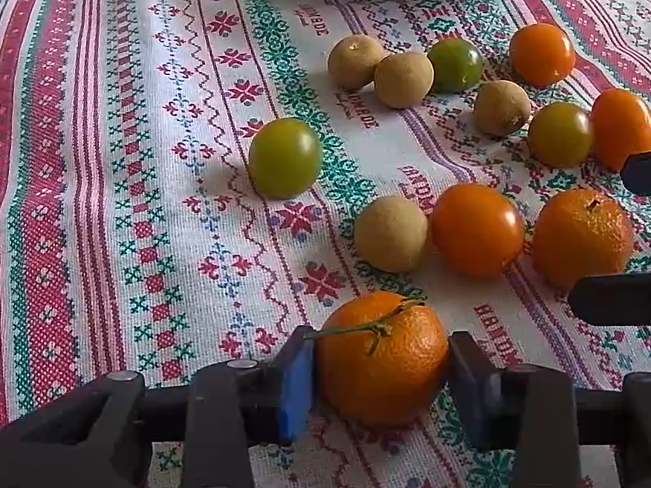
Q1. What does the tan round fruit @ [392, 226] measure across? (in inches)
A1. 1.0

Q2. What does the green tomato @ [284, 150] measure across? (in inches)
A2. 1.1

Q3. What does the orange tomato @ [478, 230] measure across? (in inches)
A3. 1.3

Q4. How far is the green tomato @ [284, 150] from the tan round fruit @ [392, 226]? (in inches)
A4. 1.9

